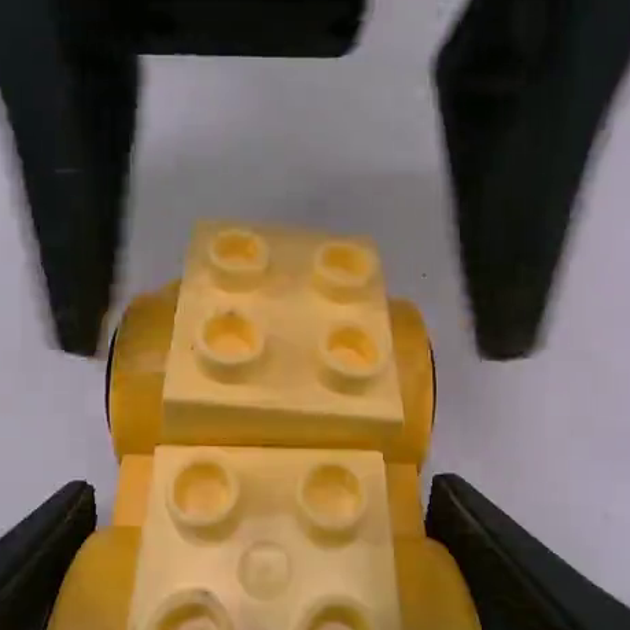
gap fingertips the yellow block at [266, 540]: 3.0 centimeters
